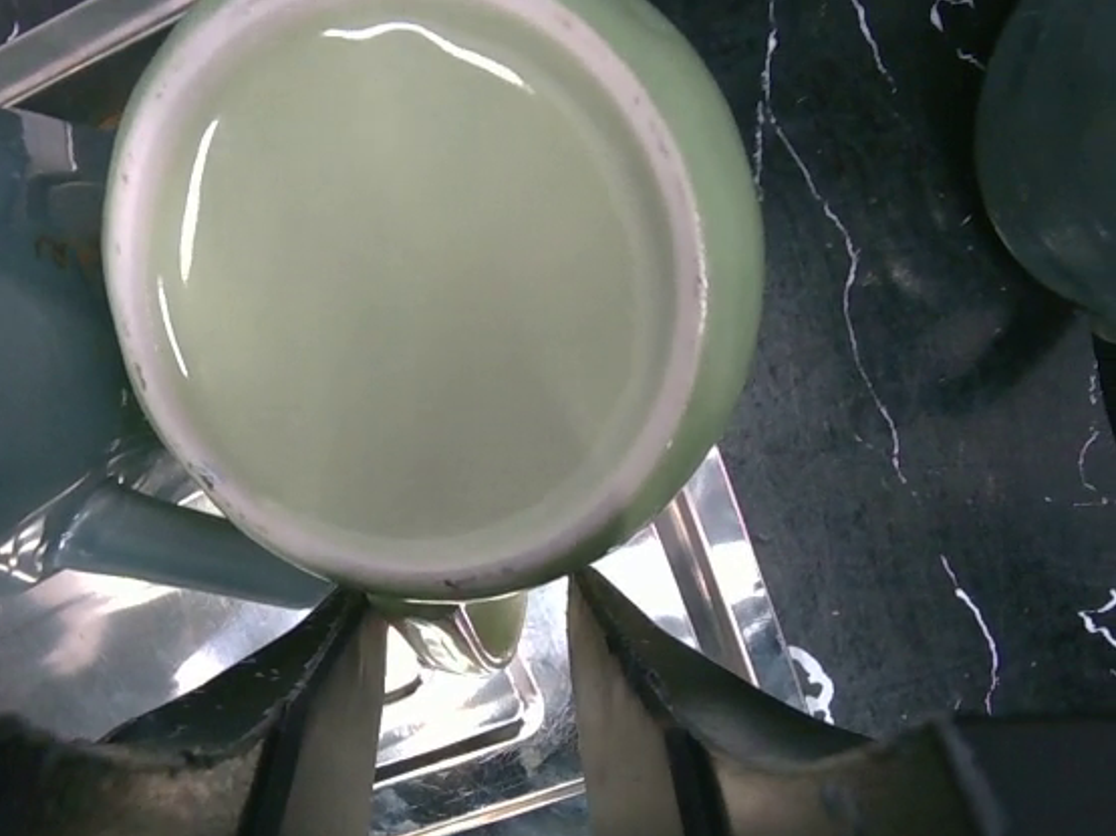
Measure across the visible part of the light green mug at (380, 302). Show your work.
Physical size ~ 7.8 cm
Endpoints: (111, 302), (760, 302)
Apparent size = 760 - 111 = 649 px
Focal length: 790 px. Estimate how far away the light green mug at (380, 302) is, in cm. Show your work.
Depth = focal length * physical size / apparent size = 790 * 7.8 / 649 = 9.5 cm
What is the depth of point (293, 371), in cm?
9.6
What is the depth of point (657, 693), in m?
0.086
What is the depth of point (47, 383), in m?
0.097
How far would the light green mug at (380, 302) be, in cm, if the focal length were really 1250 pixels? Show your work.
Depth = focal length * physical size / apparent size = 1250 * 7.8 / 649 = 15.0 cm
